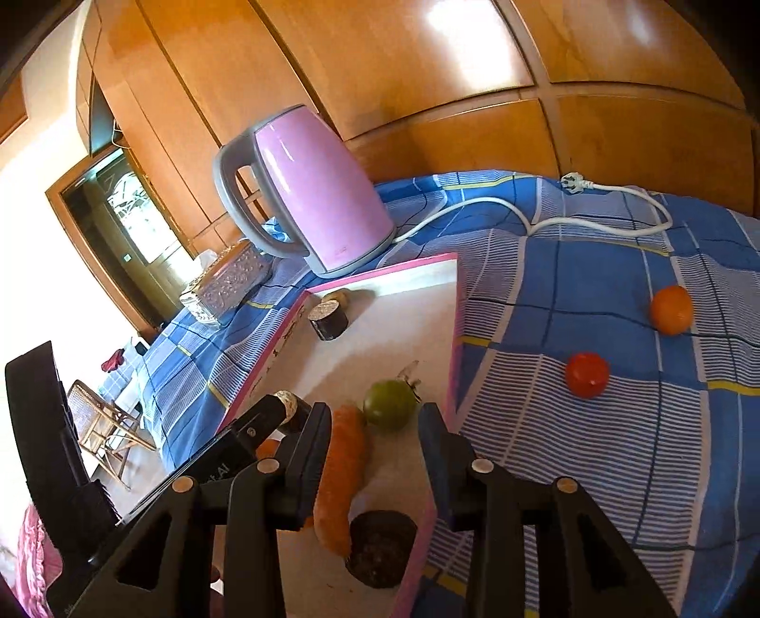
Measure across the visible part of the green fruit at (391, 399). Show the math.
Actual span ≈ 3.2 cm
Opposite edges: (379, 427), (400, 379)
Span in pixels = √((400 − 379)² + (427 − 379)²) = 52 px
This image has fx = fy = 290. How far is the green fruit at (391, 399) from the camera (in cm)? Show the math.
Distance = focal length × actual span ÷ span in pixels = 290 × 3.2 ÷ 52 = 17.8 cm
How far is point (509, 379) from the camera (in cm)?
18.0
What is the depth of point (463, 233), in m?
0.322
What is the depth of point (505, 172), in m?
0.366
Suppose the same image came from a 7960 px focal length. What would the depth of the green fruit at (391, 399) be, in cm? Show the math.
Distance = focal length × actual span ÷ span in pixels = 7960 × 3.2 ÷ 52 = 489.8 cm
